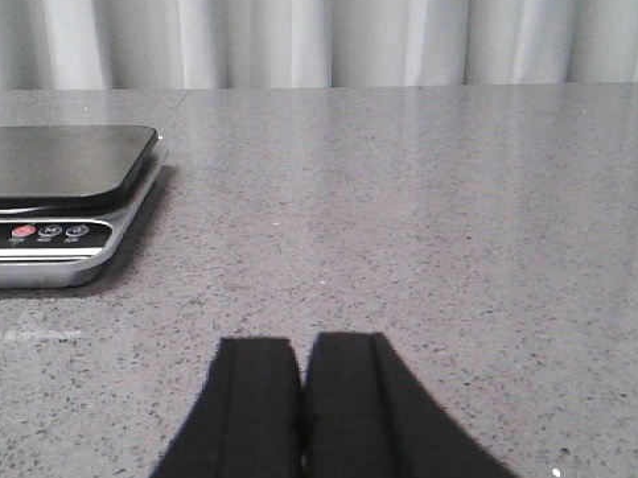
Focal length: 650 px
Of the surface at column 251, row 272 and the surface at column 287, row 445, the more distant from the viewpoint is the surface at column 251, row 272.
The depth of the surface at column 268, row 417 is 8.8 cm.
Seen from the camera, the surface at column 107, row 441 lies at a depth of 24.1 cm.
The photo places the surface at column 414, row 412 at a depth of 8.8 cm.
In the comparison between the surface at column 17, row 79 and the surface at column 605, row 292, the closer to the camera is the surface at column 605, row 292.
